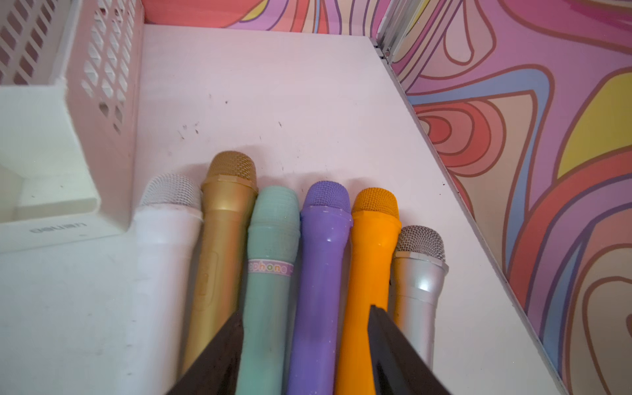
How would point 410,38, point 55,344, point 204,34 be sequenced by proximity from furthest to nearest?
point 410,38, point 204,34, point 55,344

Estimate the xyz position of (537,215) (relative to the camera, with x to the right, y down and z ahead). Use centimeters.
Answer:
(27.7, 2.1, 26.5)

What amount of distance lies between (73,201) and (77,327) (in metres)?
0.095

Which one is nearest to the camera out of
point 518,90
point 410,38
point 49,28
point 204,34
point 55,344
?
point 55,344

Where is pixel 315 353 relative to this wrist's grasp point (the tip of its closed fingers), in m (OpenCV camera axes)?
(0.006, 0.054, 0.063)

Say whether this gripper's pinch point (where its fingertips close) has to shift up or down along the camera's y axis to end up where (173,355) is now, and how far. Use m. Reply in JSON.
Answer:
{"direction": "down", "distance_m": 0.045}

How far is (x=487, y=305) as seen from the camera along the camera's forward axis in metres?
0.237

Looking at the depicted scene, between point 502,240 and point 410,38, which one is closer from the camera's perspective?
point 502,240

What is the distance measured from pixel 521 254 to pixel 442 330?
0.166 m

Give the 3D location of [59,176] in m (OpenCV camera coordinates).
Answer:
(-0.216, -0.017, 0.193)

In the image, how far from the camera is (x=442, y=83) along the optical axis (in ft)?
1.198

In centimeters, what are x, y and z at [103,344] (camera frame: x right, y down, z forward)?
(-14.6, 9.9, 15.9)

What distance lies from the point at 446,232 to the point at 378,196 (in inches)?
4.66

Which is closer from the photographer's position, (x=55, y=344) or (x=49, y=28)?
(x=55, y=344)

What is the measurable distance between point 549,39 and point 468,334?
31.0 centimetres

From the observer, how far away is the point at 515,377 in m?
0.212

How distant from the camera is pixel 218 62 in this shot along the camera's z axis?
0.307m

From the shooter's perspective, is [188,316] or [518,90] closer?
[188,316]

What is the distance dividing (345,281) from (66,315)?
220 mm

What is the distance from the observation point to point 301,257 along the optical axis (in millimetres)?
205

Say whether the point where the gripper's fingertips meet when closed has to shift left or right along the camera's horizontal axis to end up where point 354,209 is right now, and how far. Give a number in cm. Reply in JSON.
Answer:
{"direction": "right", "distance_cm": 4.7}

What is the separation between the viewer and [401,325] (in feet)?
0.609

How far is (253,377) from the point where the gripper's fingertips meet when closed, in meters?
0.091

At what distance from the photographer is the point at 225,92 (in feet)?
0.935

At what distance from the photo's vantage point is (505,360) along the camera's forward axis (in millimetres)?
216

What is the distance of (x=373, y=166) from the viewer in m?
0.283
